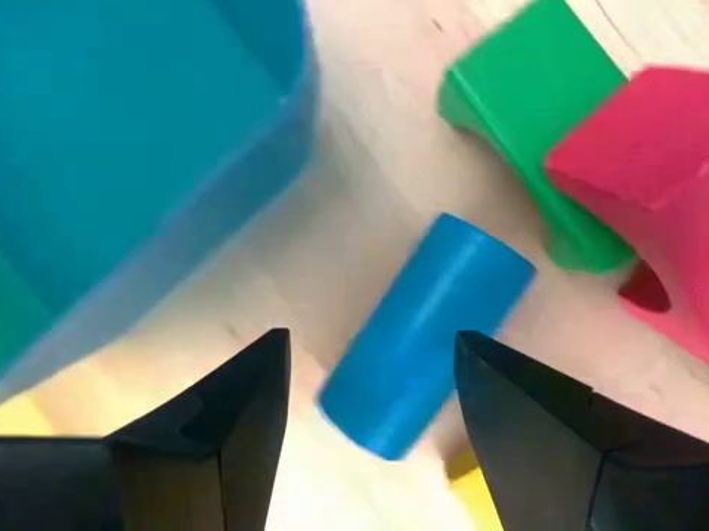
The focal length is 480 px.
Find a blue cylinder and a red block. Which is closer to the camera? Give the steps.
Blue cylinder: at (464, 279), depth ≈ 11.5 cm
Red block: at (671, 161), depth ≈ 8.1 cm
Comparison: 8.1 < 11.5
Answer: red block
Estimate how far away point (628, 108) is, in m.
0.094
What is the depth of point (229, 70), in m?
0.146
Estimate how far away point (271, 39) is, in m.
0.135
